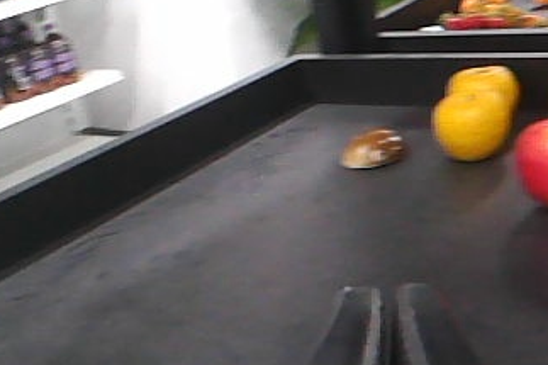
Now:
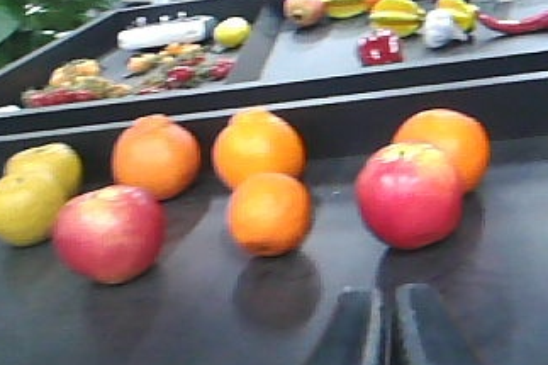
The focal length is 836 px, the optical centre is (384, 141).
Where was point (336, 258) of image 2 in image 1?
out of view
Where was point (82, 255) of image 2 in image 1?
[544, 180]
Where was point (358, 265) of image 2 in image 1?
out of view
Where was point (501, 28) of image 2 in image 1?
out of view
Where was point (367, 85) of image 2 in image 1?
out of view
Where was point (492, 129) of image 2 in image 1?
out of view
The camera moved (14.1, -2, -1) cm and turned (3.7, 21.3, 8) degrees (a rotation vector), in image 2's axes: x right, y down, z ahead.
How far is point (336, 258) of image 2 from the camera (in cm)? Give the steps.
Match in image 1: out of view, so can't triangulate
Depth by eye ≈ 75.4 cm
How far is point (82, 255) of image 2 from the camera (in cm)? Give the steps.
Match in image 1: (544, 180)
Lens distortion: small
Without the rotation = (544, 180) rotated by (-3.7, -21.3, -8) degrees = (238, 234)
Shift in x = 238 − 82 = 156 px
Pixels from centre = 238 − 384 = -146 px
Depth = (focal length × move right − pixels from centre × move ahead) / shift = (836 × 14.1 − (-146) × (-1)) / 156 = (11787.6 − 146) / 156 = 11641.6 / 156 = 74.6 cm
